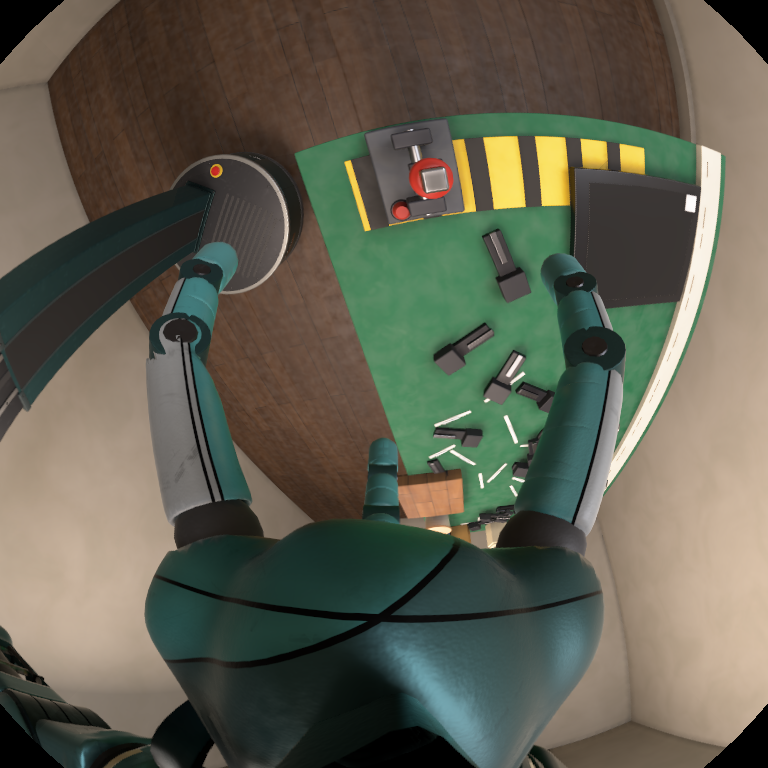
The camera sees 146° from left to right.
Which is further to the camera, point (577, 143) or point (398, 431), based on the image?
point (398, 431)

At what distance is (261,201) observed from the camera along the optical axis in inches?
30.87

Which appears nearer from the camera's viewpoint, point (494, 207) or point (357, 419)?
point (494, 207)

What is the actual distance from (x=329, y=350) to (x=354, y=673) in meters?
1.518

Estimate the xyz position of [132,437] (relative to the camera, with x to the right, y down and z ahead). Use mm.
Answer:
(-1347, 287, 1201)

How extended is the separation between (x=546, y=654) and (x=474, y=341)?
0.564 metres

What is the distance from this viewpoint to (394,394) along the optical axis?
68.6cm

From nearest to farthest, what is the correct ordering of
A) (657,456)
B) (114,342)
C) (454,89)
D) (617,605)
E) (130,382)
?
1. (454,89)
2. (114,342)
3. (130,382)
4. (657,456)
5. (617,605)

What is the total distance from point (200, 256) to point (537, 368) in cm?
67.3

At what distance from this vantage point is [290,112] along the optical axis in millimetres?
743

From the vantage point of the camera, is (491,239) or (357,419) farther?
(357,419)

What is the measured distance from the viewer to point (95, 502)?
0.874 meters

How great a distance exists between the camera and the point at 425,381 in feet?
2.154

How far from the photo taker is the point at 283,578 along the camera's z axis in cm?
2.6

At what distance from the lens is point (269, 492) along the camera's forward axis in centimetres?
241.5

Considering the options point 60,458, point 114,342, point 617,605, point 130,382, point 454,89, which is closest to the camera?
point 454,89

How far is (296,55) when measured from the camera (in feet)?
1.883

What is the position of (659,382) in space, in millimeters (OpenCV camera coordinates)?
(791, -4, 608)

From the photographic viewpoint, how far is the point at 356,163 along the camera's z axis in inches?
14.11

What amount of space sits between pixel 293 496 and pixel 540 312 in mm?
2741

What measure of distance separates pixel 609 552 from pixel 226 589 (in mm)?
3282

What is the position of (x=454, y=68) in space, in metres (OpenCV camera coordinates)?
(0.247, -1.106, 0.615)

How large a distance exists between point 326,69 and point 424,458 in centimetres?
138.6
